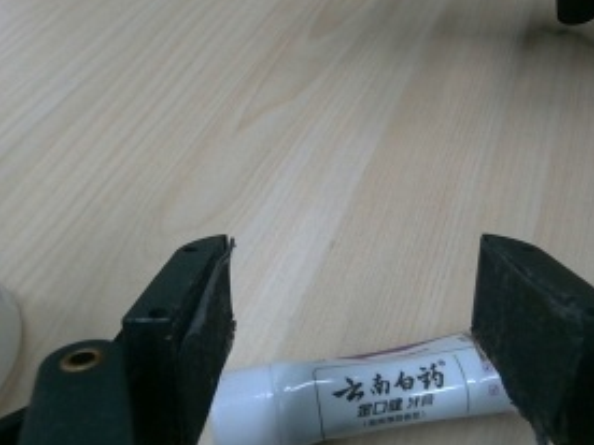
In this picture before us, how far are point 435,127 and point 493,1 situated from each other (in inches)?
5.22

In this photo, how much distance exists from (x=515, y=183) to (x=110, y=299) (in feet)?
0.602

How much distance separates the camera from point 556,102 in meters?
0.245

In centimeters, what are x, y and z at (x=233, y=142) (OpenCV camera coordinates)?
(-3.1, -4.0, 23.5)

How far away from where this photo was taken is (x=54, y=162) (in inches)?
9.10

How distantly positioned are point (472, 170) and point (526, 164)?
0.027m

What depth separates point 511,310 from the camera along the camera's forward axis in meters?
0.084

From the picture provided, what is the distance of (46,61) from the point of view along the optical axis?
28.1 cm

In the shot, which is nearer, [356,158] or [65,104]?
[356,158]

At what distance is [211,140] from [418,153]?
0.336ft

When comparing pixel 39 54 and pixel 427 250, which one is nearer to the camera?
pixel 427 250

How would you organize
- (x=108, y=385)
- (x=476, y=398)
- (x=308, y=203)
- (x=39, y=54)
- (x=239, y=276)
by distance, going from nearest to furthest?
(x=108, y=385), (x=476, y=398), (x=239, y=276), (x=308, y=203), (x=39, y=54)

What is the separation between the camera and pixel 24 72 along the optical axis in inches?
10.87

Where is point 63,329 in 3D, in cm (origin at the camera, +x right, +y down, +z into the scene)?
(-8.8, 4.1, 17.8)

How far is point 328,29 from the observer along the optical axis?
11.42 inches

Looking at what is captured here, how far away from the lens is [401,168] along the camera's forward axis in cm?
22.1

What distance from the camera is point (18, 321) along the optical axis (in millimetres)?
176

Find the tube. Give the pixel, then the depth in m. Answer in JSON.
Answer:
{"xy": [377, 392], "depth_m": 0.131}
